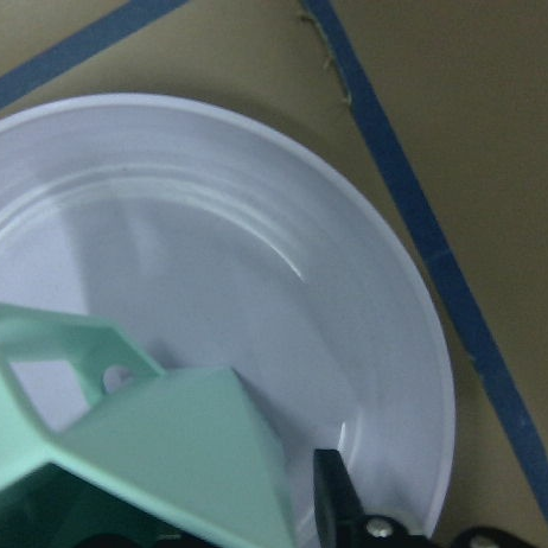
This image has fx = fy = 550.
* **claw alignment to the cup located at [114, 463]:** left: 3.2 cm; up: 3.6 cm
* **EE vertical move in image to aim at the plate located at [243, 224]:** up
* **the cup located at [114, 463] camera depth:** 9.1 cm
